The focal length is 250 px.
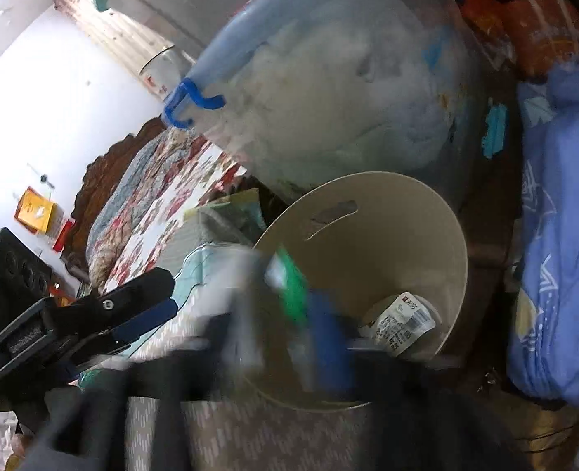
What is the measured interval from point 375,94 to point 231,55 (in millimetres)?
129

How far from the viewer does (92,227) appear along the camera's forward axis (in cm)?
175.9

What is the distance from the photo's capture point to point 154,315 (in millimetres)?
174

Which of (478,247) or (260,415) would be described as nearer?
(260,415)

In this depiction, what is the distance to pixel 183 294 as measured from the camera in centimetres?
31.5

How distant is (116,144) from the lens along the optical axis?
1861 millimetres

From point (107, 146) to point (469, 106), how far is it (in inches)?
102.29

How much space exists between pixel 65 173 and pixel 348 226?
259.7cm

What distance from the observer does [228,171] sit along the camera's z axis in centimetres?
70.5

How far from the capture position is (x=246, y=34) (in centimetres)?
15.2

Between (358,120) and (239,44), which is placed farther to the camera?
(358,120)

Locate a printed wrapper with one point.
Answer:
[400,317]

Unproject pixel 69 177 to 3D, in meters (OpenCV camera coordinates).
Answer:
(-2.042, -0.557, 1.670)

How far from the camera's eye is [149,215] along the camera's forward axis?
1.259m

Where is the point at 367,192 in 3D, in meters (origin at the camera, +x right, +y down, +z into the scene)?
(0.080, -0.044, 0.251)

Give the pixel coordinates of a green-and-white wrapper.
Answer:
(288, 285)

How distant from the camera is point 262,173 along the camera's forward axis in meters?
0.480

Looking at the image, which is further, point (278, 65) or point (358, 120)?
point (358, 120)

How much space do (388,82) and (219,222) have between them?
34.2 cm
